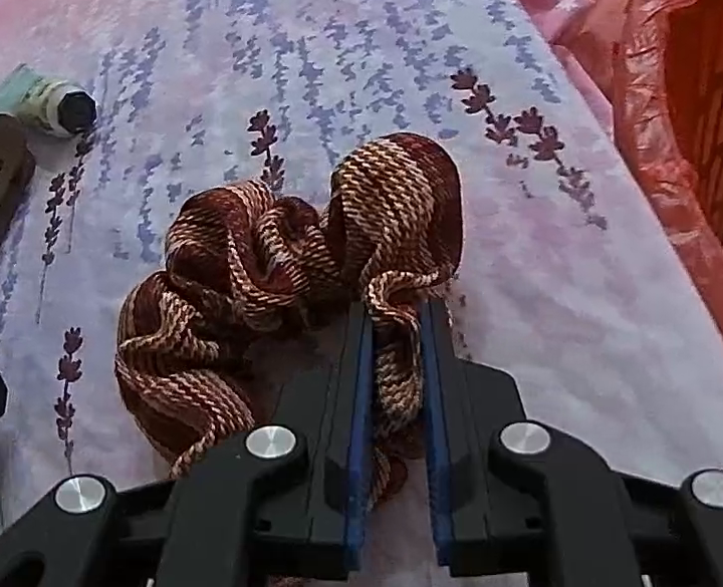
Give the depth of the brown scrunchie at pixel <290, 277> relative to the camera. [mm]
Somewhere near 129 mm.
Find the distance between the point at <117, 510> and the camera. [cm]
7.3 cm or so.
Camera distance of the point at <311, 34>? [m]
Maybe 0.214 m.
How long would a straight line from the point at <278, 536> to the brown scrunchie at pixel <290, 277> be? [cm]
The distance is about 6.7 cm.
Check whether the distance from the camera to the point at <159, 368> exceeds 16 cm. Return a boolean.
false
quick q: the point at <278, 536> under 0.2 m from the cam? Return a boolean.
true
